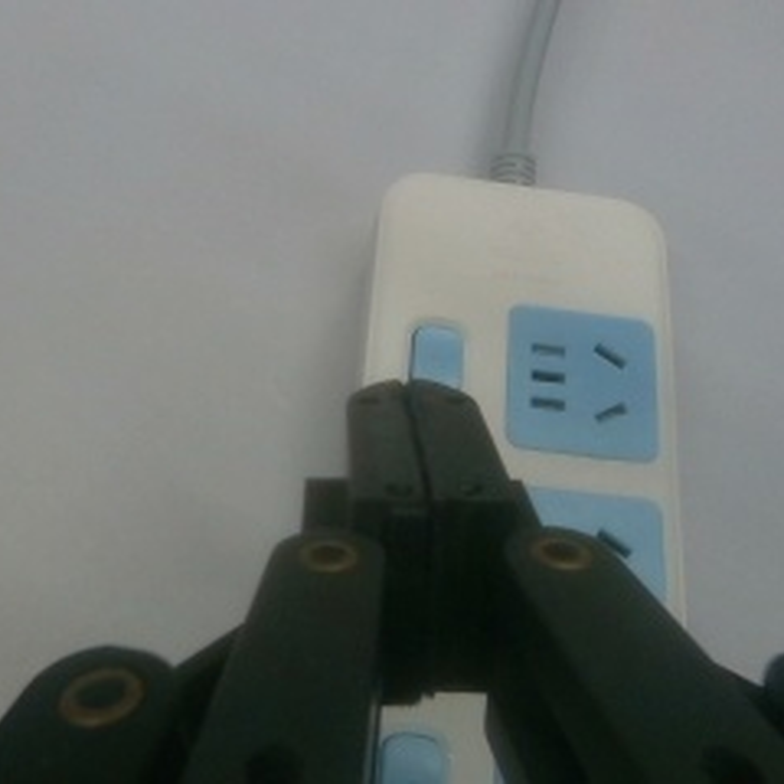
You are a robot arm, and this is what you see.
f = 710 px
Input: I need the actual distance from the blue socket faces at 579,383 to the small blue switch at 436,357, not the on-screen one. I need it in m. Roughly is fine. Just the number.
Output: 0.03
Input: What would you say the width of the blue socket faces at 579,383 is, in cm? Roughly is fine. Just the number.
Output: 3
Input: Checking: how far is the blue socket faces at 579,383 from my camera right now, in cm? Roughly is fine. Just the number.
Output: 16
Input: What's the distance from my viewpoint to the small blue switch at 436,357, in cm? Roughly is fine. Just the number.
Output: 16
